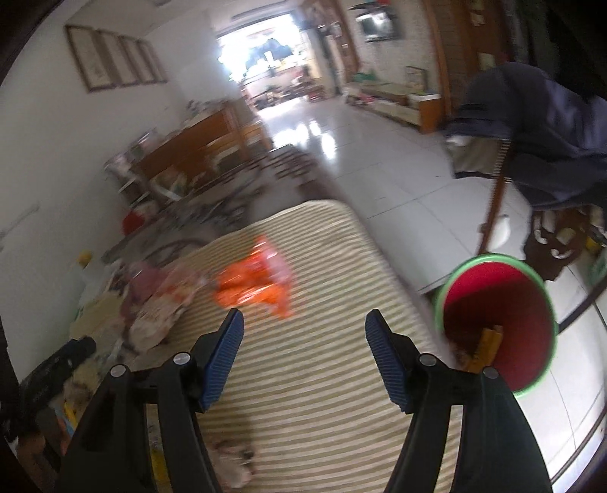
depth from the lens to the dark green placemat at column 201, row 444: Not found.
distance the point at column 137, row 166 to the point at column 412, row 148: 83 inches.
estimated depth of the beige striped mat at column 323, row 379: 9 inches.
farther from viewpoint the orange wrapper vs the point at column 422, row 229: The point at column 422, row 229.
